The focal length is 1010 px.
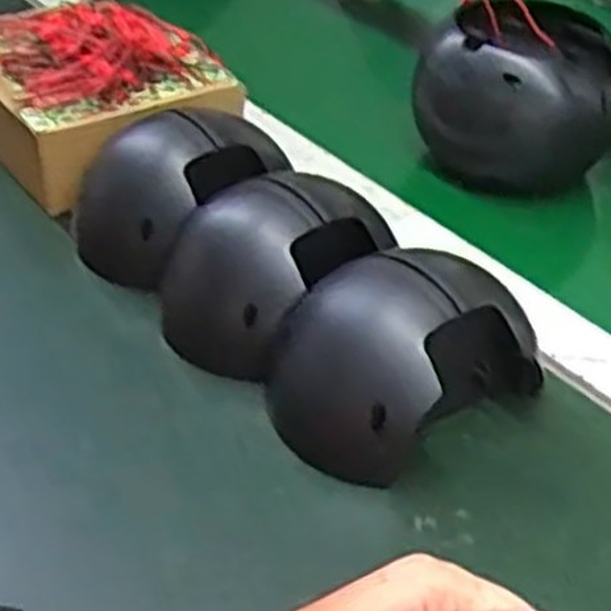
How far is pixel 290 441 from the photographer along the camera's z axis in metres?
0.446

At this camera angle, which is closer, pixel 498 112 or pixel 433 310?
pixel 433 310

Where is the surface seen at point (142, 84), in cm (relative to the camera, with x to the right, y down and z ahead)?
(-9.2, -12.5, 57.9)

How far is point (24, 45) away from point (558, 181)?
0.339 metres

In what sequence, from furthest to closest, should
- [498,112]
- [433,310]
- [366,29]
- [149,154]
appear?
[366,29], [498,112], [149,154], [433,310]

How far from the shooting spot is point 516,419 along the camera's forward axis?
1.512 feet

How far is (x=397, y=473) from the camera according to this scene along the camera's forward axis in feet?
1.401

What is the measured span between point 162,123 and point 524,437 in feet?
0.815

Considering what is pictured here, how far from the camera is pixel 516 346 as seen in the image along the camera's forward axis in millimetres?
451

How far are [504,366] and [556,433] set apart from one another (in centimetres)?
3.9

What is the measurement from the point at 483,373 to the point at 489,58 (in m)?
0.220

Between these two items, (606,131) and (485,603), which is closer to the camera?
(485,603)

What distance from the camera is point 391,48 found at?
1015mm

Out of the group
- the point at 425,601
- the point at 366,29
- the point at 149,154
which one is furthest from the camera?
the point at 366,29

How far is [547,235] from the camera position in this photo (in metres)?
0.677

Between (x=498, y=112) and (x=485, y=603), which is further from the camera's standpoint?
(x=498, y=112)

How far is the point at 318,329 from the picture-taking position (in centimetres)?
45.6

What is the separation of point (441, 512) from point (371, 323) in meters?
0.087

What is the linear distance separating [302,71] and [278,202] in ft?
1.775

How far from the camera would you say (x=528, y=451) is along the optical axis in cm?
44.6

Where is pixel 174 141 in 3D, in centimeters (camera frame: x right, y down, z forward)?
(-6.9, -8.6, 53.6)

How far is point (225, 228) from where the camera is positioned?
49.9 centimetres

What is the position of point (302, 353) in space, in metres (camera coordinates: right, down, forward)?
(-0.001, 0.022, 0.457)
